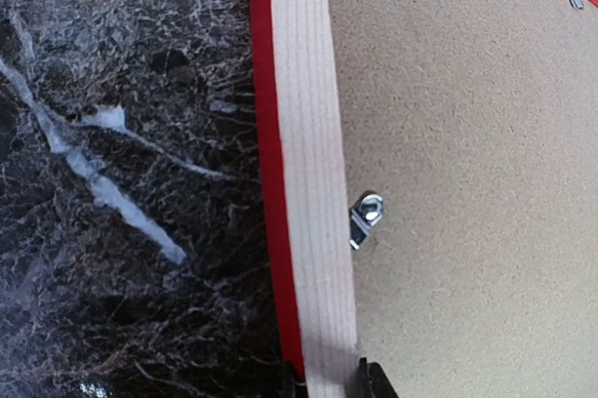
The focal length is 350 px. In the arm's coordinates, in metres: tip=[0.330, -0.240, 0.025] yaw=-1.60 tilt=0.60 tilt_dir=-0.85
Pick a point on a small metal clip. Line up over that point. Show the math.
Small metal clip: at (367, 210)
Spot straight below the gripper: (311, 362)
Offset right in the picture: about 0.015 m
Offset up in the picture: about 0.048 m
Picture right, in the arm's axes = (cos(yaw), sin(yaw)) = (cos(-1.60), sin(-1.60)) = (-0.029, -1.000)
Picture up, in the arm's axes = (-sin(yaw), cos(yaw)) = (1.000, -0.029)
Move = offset right * picture right + offset up * picture up = 0.015 * (-0.029, -1.000) + 0.048 * (1.000, -0.029) = (0.048, -0.016) m
New position = tip + move = (0.330, -0.240) + (0.048, -0.016) = (0.378, -0.256) m
Length of the move = sqrt(0.048^2 + (-0.016)^2) = 0.051 m
Lined up before the move (within 0.02 m)? 0.051 >= 0.02, so no
